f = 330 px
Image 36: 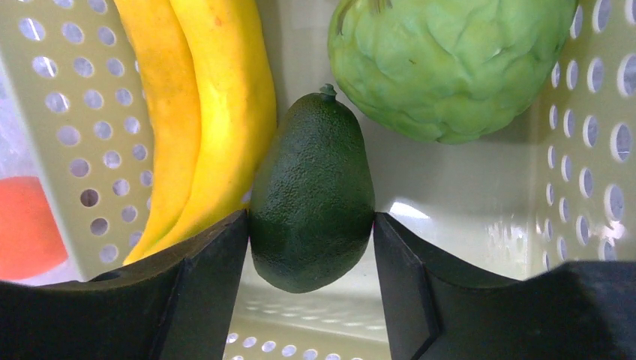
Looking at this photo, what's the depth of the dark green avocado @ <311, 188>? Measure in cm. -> roughly 12.5 cm
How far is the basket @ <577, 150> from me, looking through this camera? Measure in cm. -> roughly 9.8 cm
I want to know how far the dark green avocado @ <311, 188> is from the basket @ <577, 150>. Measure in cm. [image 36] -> roughly 8.7 cm
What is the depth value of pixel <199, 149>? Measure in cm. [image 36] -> roughly 16.9 cm
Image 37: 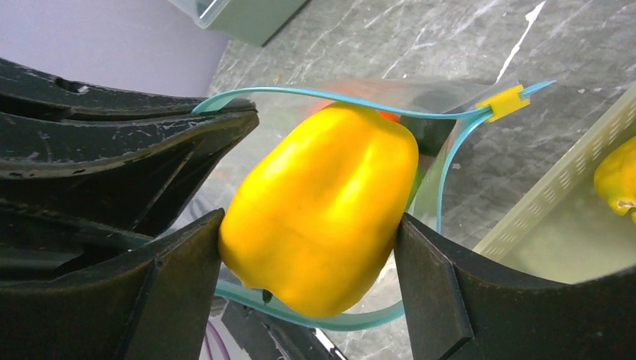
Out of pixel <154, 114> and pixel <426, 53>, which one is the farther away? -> pixel <426, 53>
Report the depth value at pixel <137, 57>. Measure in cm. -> roughly 58.5 cm
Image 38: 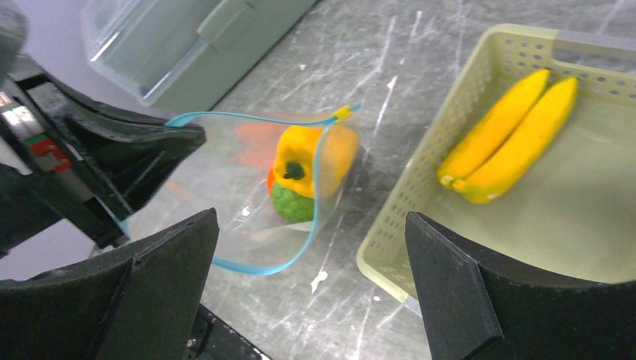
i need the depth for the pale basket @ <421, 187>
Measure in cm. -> roughly 36.8 cm
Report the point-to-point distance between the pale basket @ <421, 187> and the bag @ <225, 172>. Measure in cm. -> roughly 35.9 cm
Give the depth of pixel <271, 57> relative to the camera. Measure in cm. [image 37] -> roughly 54.8 cm
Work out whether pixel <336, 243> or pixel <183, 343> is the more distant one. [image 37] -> pixel <336, 243>
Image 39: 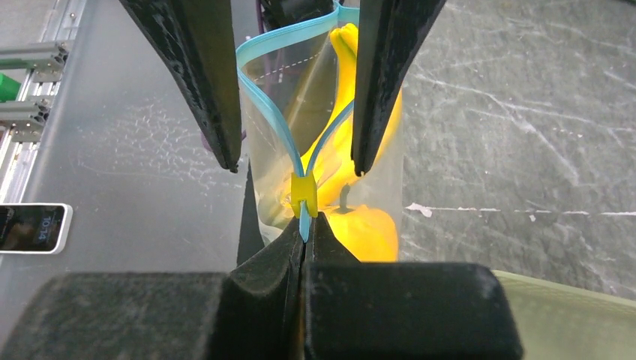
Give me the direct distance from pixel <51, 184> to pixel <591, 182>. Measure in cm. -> roughly 78.4 cm
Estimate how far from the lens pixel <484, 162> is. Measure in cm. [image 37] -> roughly 32.2 cm
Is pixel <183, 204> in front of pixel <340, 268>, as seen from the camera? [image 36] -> no
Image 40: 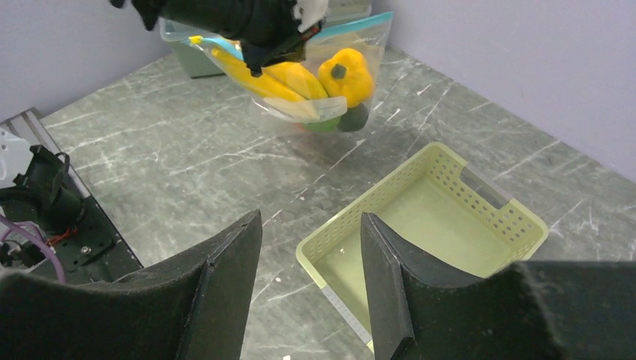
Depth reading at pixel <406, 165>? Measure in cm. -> roughly 50.2 cm
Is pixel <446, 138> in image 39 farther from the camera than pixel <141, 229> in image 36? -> yes
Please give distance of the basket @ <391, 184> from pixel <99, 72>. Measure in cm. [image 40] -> roughly 68.6 cm
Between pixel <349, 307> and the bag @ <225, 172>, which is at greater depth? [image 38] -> the bag @ <225, 172>
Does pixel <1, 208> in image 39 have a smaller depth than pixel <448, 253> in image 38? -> no
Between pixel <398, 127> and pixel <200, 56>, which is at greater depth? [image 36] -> pixel <200, 56>
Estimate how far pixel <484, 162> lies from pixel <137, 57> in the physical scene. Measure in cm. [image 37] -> roughly 59.9 cm
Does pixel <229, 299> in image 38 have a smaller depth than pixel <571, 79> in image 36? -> no
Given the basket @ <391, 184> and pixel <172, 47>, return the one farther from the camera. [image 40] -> pixel <172, 47>
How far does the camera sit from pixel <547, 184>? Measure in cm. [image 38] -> roughly 34.3 cm
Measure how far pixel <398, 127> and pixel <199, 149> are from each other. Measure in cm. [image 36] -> roughly 11.0 cm
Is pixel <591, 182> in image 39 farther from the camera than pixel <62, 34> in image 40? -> no
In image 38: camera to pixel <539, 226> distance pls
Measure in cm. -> roughly 33.5 cm
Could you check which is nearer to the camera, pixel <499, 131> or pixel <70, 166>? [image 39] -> pixel <499, 131>
